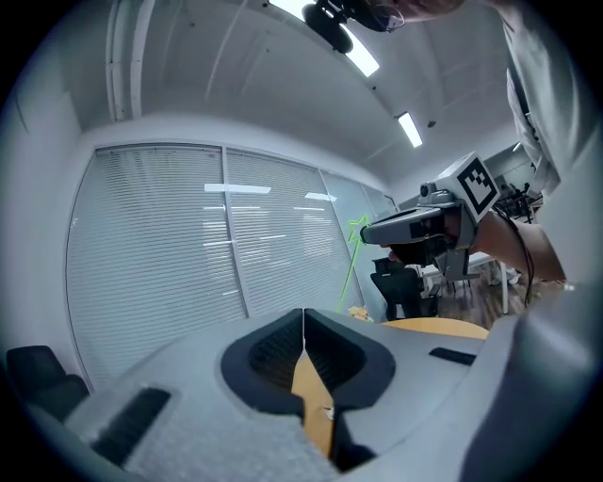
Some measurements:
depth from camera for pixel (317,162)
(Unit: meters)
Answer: 1.58 m, roughly.
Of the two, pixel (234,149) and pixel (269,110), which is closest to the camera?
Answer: Pixel (234,149) is in front.
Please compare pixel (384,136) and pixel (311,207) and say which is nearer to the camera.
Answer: Pixel (311,207) sits closer.
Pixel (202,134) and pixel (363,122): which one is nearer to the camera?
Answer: Pixel (202,134), I think.
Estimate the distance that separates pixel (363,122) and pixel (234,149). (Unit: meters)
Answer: About 2.51 m.
